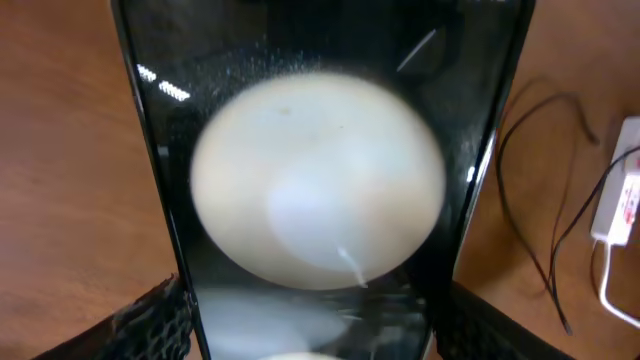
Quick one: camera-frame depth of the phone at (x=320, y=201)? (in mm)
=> About 78 millimeters.
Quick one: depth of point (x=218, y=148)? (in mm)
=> About 72 millimeters.
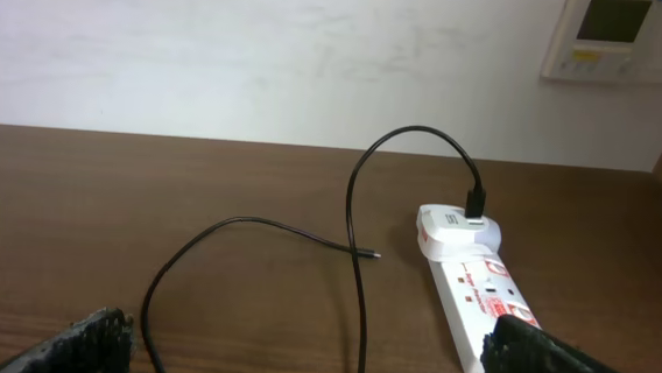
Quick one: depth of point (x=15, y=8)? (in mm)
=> About 515 millimeters.
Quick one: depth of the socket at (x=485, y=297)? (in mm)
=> About 315 millimeters.
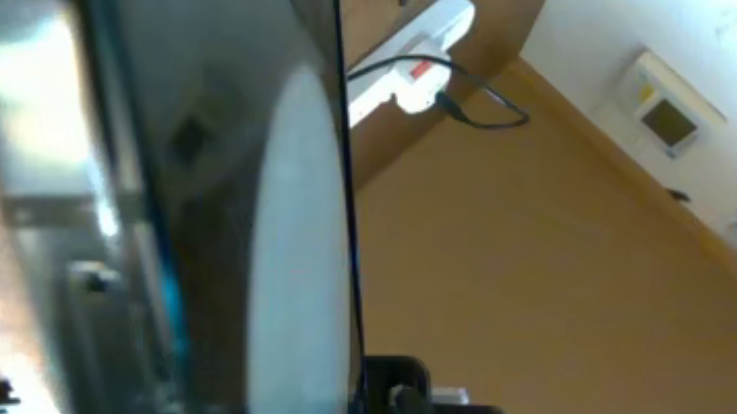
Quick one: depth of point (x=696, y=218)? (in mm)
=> About 966 millimeters.
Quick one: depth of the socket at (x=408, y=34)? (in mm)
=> About 581 millimeters.
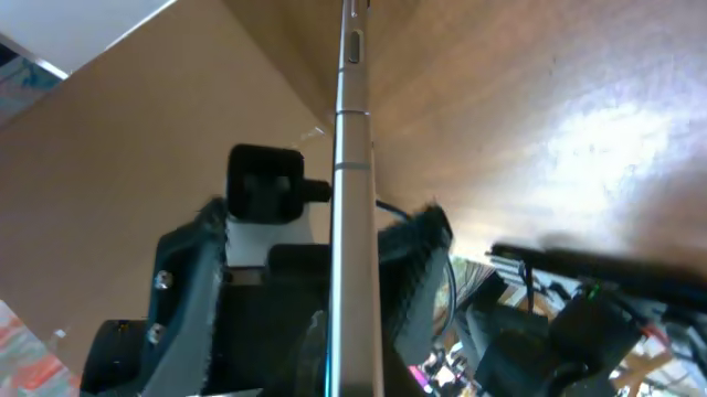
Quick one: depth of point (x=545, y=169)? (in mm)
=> About 334 millimeters.
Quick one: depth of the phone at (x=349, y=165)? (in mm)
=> About 84 millimeters.
